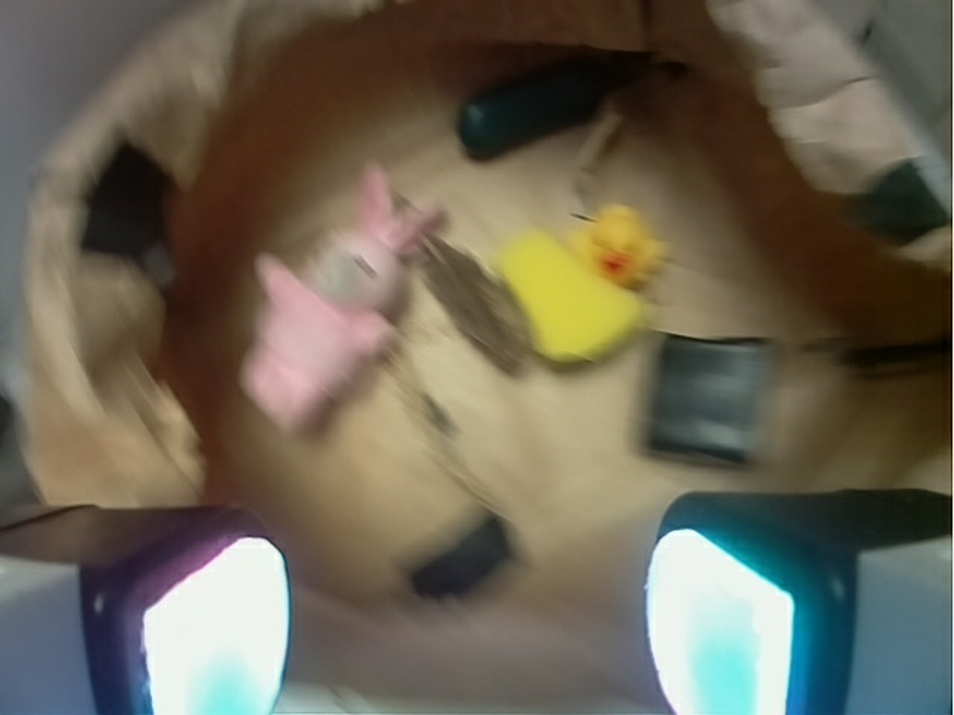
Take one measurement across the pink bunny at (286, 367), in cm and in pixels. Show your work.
Physical size: about 4.8 cm
Endpoints: (264, 411), (324, 298)
Size in pixels = sqrt((324 - 264)^2 + (411 - 298)^2) = 128 px
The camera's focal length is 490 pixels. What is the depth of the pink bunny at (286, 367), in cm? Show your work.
Distance = focal length * physical size / size in pixels = 490 * 4.8 / 128 = 18.4 cm
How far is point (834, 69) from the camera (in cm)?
11.6
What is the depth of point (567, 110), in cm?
21.5
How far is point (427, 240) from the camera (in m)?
0.212
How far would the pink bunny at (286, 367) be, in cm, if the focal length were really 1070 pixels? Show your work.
Distance = focal length * physical size / size in pixels = 1070 * 4.8 / 128 = 40.1 cm
